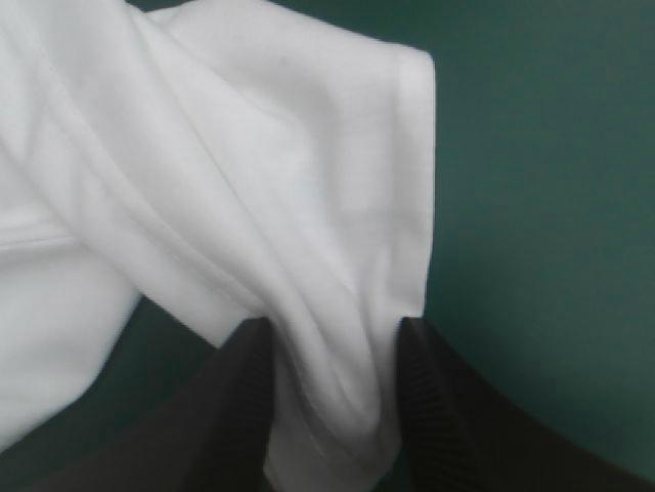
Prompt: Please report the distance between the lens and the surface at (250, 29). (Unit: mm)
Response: approx. 135 millimetres

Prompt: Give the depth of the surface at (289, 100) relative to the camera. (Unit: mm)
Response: approx. 137 millimetres

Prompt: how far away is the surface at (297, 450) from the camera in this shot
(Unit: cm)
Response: approx. 13 centimetres

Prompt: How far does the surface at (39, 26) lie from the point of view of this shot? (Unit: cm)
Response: approx. 14 centimetres

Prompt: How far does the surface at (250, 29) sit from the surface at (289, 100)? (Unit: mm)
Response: approx. 21 millimetres

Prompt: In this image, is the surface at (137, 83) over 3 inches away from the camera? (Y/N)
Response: Y

